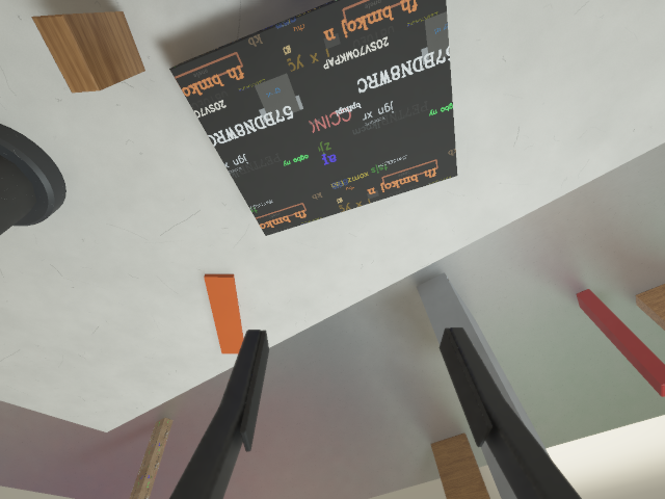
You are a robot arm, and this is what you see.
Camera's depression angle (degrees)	51 deg
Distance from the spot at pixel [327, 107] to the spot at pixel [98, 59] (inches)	5.5 inches
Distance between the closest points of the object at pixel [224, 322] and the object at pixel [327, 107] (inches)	3.4 inches
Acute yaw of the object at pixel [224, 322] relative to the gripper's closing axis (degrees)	86 deg
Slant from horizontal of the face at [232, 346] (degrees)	0 deg
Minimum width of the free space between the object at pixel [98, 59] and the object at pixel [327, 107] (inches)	1.1 inches
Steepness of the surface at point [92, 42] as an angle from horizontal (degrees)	90 deg
